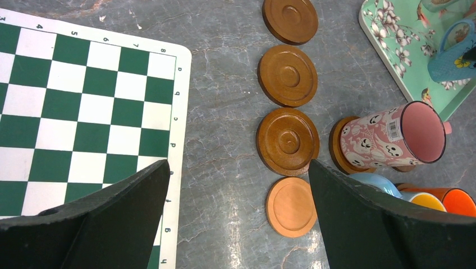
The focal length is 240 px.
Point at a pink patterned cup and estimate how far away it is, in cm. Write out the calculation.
Location: (396, 137)
Endpoints: (389, 109), (395, 166)
Span in pixels = √((395 - 389)² + (166 - 109)²) = 57 px
Real span ≈ 8.0 cm
Depth = focal length × real span / span in pixels = 240 × 8.0 / 57 = 33.7 cm
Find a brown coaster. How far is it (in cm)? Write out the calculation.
Location: (286, 69)
Endpoints: (264, 53), (310, 99)
Span in pixels = √((310 - 264)² + (99 - 53)²) = 65 px
Real span ≈ 10.8 cm
Depth = focal length × real span / span in pixels = 240 × 10.8 / 65 = 39.9 cm
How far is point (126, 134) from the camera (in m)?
0.313
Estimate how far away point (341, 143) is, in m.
0.408
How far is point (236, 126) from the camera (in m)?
0.368
